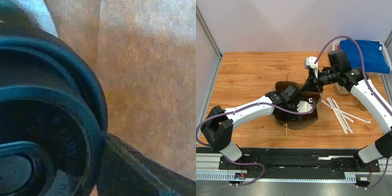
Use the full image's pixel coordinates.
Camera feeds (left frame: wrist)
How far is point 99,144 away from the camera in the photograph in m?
0.14

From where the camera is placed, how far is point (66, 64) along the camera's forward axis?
13.3 centimetres

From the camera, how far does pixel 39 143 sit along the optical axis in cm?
12.7

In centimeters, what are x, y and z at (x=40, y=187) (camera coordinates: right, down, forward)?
(-1.8, 2.8, 13.3)

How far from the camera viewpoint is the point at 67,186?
0.452 ft

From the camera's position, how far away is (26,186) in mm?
132

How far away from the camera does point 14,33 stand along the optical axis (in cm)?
12.0

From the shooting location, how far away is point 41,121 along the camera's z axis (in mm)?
124

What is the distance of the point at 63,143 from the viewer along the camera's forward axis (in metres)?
0.13

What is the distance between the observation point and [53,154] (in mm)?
131

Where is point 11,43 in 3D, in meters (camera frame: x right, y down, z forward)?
(-0.024, -0.015, 0.120)
